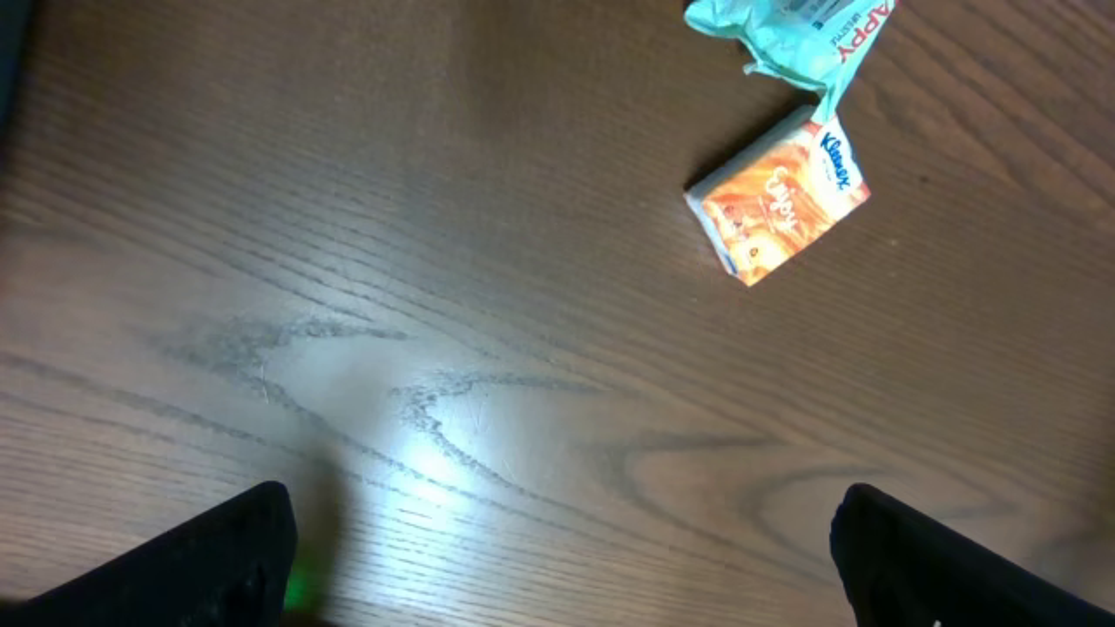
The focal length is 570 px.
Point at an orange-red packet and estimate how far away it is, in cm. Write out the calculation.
Pixel: (769, 202)
Edges: (713, 243), (849, 143)
Size in the image = sqrt((849 - 713)^2 + (243 - 143)^2) = 169 px
Actual size ≈ 7.5 cm
Distance from the camera = focal length * actual size / size in the image = 570 * 7.5 / 169 = 25.3 cm
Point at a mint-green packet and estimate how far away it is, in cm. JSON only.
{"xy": [807, 37], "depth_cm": 23.0}
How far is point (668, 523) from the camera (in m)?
0.340
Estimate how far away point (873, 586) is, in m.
0.083
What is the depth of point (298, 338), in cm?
27.2
